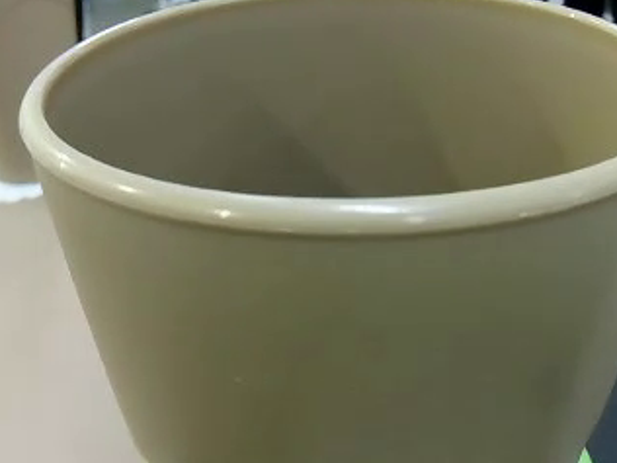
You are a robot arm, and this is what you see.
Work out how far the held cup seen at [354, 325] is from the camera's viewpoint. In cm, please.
5.8
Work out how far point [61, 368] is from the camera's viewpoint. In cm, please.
27.5
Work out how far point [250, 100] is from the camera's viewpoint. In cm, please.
11.4
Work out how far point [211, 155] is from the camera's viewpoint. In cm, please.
11.3
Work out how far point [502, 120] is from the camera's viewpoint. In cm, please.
11.0
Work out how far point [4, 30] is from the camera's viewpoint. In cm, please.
35.4
